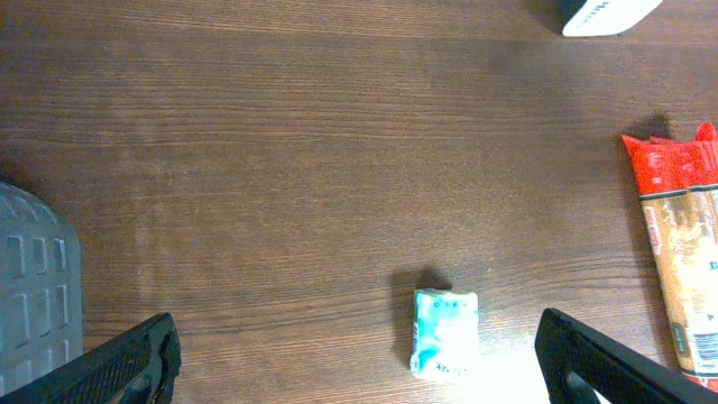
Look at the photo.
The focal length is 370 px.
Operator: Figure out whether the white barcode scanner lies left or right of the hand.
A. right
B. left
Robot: A. right
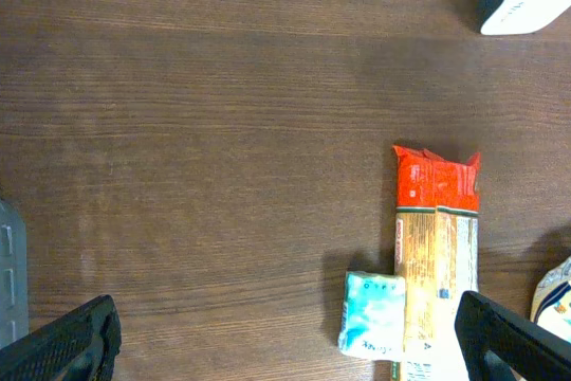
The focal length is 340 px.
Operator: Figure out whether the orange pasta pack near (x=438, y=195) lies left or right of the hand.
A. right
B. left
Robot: A. right
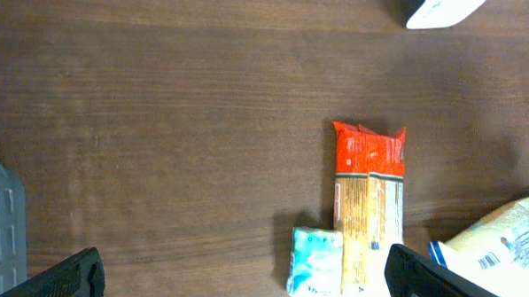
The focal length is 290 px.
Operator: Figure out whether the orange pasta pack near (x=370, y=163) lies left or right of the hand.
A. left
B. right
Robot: B. right
